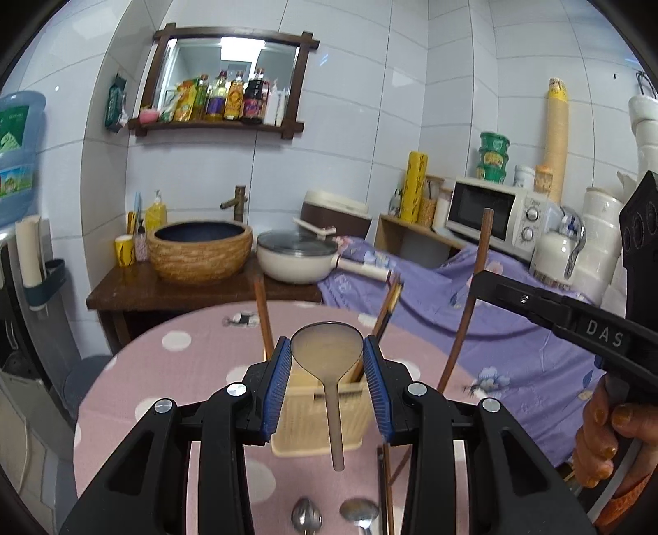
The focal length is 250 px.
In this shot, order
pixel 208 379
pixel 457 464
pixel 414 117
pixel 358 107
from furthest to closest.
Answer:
pixel 414 117 > pixel 358 107 > pixel 208 379 > pixel 457 464

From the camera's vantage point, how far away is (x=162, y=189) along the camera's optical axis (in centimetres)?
87.3

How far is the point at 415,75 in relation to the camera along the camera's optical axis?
41.88 inches

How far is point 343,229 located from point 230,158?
0.584 m

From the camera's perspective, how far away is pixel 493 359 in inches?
23.70

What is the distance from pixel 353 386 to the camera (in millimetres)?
245

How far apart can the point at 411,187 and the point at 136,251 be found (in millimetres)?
1283

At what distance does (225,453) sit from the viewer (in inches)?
1.91

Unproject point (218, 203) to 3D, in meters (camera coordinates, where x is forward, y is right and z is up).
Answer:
(1.006, -0.488, 0.326)

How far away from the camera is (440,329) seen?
74.7 centimetres

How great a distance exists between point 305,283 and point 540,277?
76.7 centimetres

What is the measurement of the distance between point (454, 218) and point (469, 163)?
30.6cm

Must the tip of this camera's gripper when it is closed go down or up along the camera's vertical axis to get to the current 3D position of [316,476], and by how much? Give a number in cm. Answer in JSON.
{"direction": "down", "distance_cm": 23.6}

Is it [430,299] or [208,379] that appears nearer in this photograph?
[208,379]

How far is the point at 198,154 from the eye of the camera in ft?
2.906

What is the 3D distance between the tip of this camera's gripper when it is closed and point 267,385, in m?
0.054

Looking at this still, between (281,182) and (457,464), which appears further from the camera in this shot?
(281,182)

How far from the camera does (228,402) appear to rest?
68 millimetres

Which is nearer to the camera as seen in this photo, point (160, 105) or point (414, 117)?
point (160, 105)

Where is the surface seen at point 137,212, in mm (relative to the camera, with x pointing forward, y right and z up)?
(827, -816, 276)

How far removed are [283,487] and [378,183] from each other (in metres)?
1.332

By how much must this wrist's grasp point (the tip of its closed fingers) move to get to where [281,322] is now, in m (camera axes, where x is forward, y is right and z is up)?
(0.483, -0.117, -0.078)

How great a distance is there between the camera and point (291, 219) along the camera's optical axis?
1.174 meters

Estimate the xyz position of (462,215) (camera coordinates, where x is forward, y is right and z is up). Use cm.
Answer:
(95.8, 57.7, 26.7)

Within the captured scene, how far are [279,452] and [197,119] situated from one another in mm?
1094

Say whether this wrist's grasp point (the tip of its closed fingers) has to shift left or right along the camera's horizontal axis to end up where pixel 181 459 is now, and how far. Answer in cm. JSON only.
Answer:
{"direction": "left", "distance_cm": 4.4}

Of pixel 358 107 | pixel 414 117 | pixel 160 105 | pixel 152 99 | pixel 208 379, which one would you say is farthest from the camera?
pixel 414 117
